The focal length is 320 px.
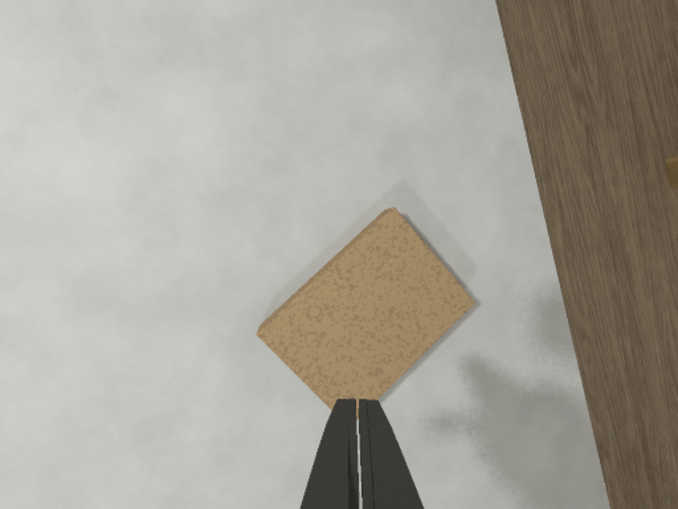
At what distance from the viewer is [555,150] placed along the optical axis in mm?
1330

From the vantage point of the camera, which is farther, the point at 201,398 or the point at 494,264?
the point at 494,264

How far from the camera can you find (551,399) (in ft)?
0.952

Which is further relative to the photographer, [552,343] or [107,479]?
[552,343]

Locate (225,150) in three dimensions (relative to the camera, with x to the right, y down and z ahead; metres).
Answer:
(-0.083, -0.077, 0.239)

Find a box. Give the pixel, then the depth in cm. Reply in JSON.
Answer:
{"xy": [367, 313], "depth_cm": 23.4}

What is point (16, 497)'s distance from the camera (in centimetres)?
22.8

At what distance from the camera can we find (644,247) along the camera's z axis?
4.649 feet

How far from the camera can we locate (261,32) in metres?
0.239

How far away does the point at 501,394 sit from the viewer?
0.926 ft

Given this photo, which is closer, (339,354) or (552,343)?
(339,354)

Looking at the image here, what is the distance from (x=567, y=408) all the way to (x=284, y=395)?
255mm

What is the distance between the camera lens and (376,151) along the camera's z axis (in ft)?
0.840

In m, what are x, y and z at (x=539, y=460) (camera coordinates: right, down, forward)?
(0.180, 0.185, 0.291)

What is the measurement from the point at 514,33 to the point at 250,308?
5.162 feet

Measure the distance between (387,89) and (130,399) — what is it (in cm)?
30.3

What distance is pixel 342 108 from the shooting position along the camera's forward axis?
9.85 inches

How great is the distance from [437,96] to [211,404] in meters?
0.300
